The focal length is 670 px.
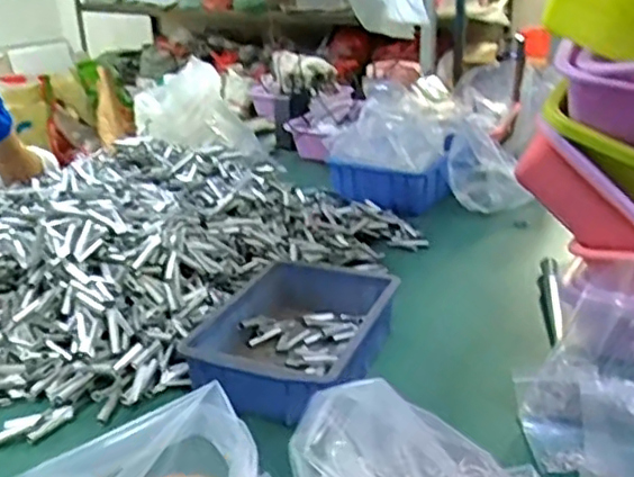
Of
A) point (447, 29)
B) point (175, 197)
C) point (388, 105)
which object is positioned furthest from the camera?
point (447, 29)

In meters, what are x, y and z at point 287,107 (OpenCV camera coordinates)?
(-0.069, -0.304, 1.562)

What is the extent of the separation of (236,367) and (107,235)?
0.273m

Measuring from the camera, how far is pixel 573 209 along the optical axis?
709 mm

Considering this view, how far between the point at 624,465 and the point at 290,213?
60.4 centimetres

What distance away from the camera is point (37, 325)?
785 millimetres

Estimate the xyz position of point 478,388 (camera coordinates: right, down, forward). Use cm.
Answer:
(18.2, 16.9, 75.9)

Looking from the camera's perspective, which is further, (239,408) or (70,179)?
(70,179)

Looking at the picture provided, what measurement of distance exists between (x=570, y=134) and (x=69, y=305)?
579mm

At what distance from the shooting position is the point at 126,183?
0.977 metres

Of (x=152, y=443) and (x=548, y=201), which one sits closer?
(x=152, y=443)

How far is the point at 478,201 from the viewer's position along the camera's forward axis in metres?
1.190

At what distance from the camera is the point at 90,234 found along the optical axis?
819 millimetres

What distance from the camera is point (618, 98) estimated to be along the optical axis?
620 millimetres

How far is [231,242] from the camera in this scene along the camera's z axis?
3.043ft

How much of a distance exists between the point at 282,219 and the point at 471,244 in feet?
1.057

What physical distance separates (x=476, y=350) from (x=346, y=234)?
308 millimetres

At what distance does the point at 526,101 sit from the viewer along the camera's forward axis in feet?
4.388

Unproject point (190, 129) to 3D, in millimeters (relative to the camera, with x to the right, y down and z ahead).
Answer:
(-252, -216, 1339)

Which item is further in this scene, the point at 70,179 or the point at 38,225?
the point at 70,179

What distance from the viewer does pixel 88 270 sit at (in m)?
0.803

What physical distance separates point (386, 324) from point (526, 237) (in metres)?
0.372

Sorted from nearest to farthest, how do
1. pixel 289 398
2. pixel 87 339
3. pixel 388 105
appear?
1. pixel 289 398
2. pixel 87 339
3. pixel 388 105
